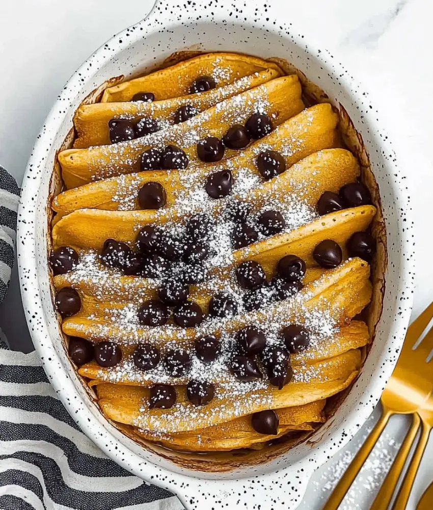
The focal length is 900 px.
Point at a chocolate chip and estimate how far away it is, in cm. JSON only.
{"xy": [355, 195], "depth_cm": 38.7}
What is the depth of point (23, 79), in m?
0.440
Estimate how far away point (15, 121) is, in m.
0.438
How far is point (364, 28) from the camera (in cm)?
44.6
